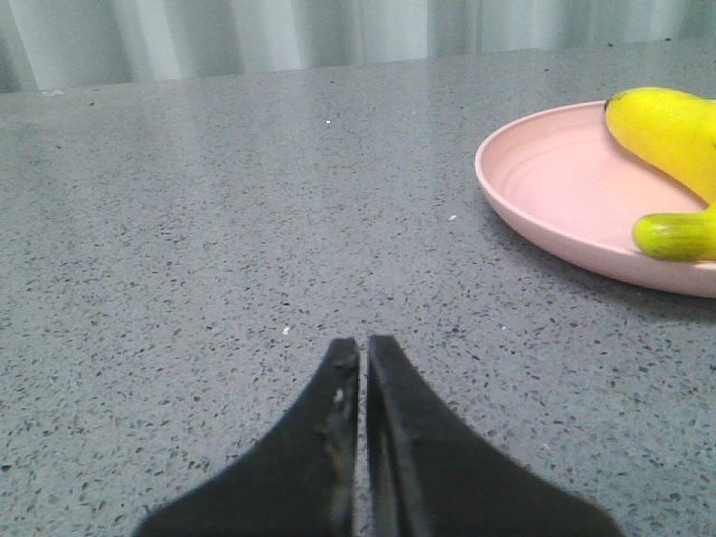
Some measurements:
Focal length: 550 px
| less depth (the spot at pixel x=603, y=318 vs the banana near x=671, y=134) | The spot at pixel x=603, y=318. |
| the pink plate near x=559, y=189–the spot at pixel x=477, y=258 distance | 3 inches. |
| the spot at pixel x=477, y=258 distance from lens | 10 inches. |
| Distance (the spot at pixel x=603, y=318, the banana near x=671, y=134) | 5 inches. |
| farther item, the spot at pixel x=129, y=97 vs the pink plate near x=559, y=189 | The spot at pixel x=129, y=97. |
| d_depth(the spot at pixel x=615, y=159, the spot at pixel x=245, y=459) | 10 inches. |
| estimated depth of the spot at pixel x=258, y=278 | 10 inches. |
